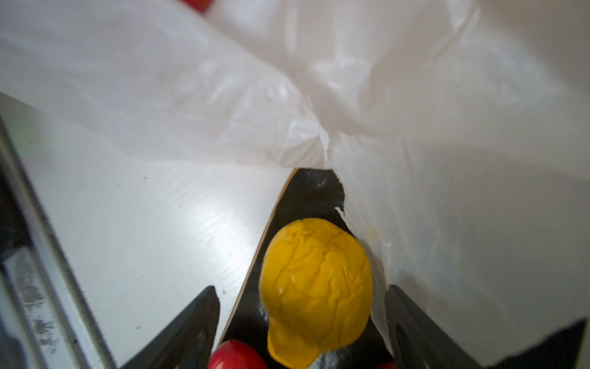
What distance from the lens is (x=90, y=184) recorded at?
0.18m

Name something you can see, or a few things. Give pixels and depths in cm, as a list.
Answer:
- yellow fruit (316, 280): 9.7 cm

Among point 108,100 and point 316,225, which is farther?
point 108,100

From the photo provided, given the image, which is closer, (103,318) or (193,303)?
(193,303)

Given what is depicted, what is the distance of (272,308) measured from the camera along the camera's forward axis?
0.10m

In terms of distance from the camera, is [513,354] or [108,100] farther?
[108,100]

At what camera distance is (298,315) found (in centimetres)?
9.4

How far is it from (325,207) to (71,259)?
220mm

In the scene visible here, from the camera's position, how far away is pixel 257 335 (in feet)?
0.47

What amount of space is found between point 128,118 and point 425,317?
0.25 meters

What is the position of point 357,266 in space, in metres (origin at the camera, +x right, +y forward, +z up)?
(0.029, 0.105, -0.041)

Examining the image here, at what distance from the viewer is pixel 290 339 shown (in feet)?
0.33

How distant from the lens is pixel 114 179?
18.1 centimetres

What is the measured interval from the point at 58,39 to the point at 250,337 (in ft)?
1.03

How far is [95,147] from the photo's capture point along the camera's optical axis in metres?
0.19

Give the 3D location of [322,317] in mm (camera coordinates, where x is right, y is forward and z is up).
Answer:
(9, 93, -58)

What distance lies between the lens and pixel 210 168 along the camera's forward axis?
175 millimetres

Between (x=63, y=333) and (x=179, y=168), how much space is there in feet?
0.50
